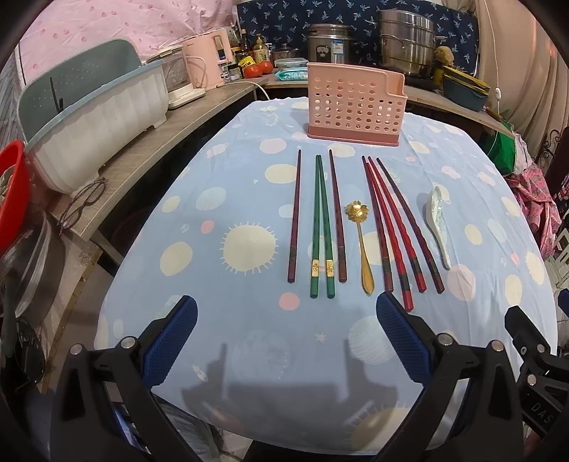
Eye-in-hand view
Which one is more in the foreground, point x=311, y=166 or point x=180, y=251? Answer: point x=180, y=251
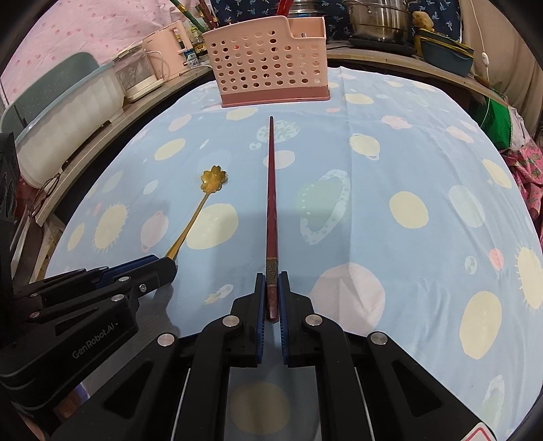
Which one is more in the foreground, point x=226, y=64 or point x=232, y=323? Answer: point x=232, y=323
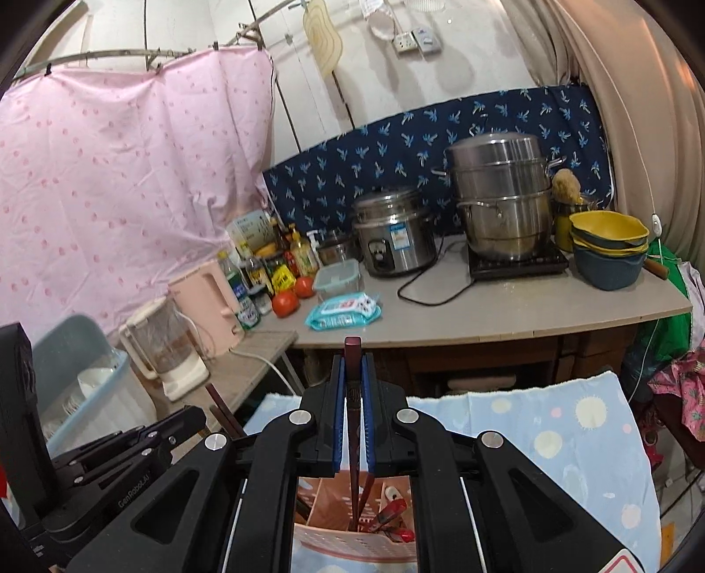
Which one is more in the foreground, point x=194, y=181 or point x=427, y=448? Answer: point x=427, y=448
